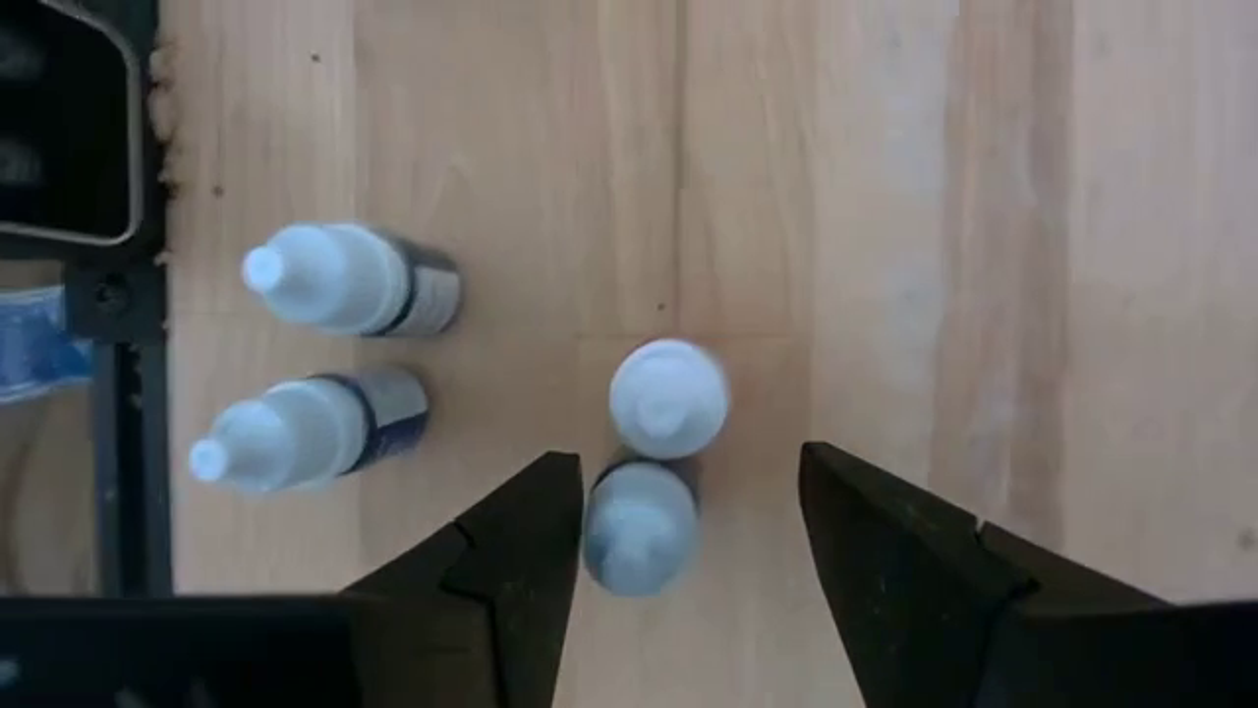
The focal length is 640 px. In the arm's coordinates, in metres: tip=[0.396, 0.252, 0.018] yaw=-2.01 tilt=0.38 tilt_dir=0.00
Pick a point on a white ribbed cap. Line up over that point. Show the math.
White ribbed cap: pixel (671, 390)
Going straight down, the gripper lands at: (693, 466)
Offset right in the picture ~ -0.001 m
Offset up in the picture ~ 0.015 m
Picture right, in the arm's axes = (cos(yaw), sin(yaw)) = (cos(-2.01), sin(-2.01)) = (-0.425, -0.905)
Picture up, in the arm's axes = (-sin(yaw), cos(yaw)) = (0.905, -0.425)
Move = offset right * picture right + offset up * picture up = -0.001 * (-0.425, -0.905) + 0.015 * (0.905, -0.425) = (0.014, -0.005) m
New position = tip + move = (0.396, 0.252) + (0.014, -0.005) = (0.410, 0.247) m
Distance to move = sqrt(0.014**2 + (-0.005)**2) = 0.015 m
Already lined up (within 0.02 m)? 0.015 < 0.02, so yes
